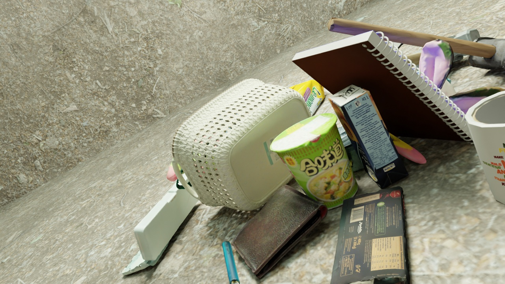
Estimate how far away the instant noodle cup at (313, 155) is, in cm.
50.1
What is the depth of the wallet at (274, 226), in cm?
48.1
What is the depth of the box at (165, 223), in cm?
66.8
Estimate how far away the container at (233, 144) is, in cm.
63.4
